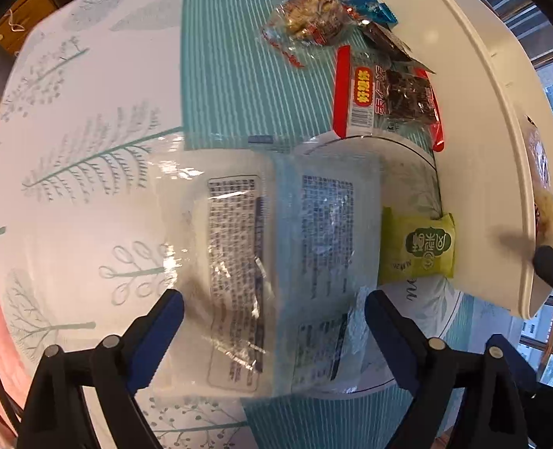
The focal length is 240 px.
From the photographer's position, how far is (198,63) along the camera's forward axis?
124 millimetres

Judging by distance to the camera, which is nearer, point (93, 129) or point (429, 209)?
point (93, 129)

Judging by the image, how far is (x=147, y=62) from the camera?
0.12 meters

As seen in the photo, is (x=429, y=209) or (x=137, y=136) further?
(x=429, y=209)

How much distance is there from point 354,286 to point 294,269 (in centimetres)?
3.5

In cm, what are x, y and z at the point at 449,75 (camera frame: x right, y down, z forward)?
(11.5, -9.8, 10.4)

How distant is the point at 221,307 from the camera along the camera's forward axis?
0.335 feet

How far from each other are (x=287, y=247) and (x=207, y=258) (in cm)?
3.5

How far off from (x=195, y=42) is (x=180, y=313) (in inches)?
6.66

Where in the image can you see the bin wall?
(479, 159)

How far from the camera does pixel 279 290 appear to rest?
9.9 cm

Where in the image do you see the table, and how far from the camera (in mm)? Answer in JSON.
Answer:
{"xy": [79, 159], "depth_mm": 110}

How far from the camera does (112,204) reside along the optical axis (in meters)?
0.12

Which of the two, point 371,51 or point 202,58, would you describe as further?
point 371,51

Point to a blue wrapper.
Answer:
(370, 11)

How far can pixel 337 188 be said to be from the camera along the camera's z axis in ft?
0.34

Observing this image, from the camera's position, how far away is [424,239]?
0.449 ft

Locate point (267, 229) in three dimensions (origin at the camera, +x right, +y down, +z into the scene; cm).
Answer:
(-0.4, 0.2, 9.7)

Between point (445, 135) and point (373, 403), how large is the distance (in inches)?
8.43

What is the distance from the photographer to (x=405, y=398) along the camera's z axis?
0.15 meters

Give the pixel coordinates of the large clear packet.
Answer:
[273, 268]
